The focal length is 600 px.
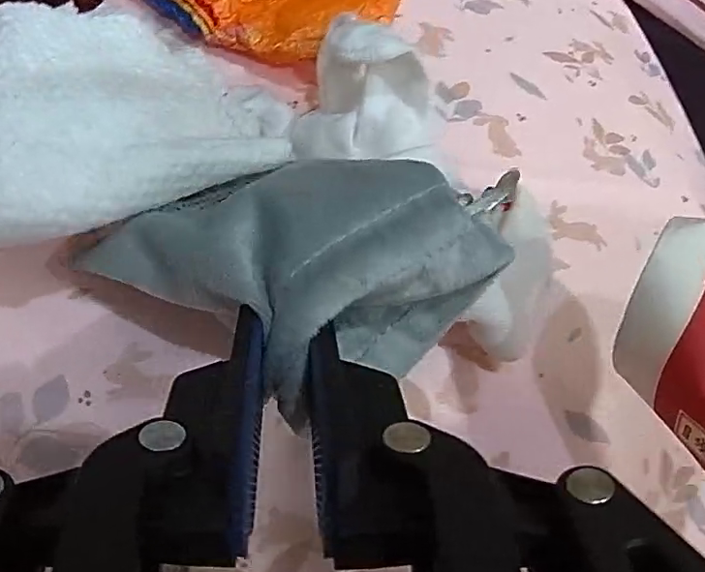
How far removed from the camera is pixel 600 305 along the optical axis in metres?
0.21

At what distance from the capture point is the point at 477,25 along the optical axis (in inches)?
10.54

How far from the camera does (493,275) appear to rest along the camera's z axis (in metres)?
0.14

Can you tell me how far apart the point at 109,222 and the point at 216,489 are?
85 millimetres

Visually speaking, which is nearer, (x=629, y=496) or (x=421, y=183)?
(x=629, y=496)

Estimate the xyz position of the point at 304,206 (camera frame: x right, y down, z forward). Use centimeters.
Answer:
(-1.0, -1.7, 12.3)

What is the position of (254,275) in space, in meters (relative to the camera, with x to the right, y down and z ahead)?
(-0.019, -0.002, 0.117)

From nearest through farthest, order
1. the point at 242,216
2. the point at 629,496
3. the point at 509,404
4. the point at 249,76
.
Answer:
the point at 629,496 < the point at 242,216 < the point at 509,404 < the point at 249,76

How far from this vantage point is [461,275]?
5.12 inches

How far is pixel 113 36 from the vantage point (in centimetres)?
14.7

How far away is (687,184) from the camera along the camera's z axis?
259 mm

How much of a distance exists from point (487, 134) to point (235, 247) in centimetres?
14.7

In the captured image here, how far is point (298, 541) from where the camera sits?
0.478ft

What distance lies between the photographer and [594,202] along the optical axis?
0.765 ft

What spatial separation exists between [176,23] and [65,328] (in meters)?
0.13

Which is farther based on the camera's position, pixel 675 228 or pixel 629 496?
pixel 675 228

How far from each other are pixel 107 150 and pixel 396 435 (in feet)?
0.33

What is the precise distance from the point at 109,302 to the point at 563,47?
0.828ft

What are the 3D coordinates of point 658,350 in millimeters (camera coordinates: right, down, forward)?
(77, 20, 138)

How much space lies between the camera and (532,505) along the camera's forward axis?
0.08 meters

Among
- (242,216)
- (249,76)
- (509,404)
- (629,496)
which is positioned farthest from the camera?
(249,76)

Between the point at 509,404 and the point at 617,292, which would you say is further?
the point at 617,292

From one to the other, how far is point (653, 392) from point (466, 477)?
0.296ft
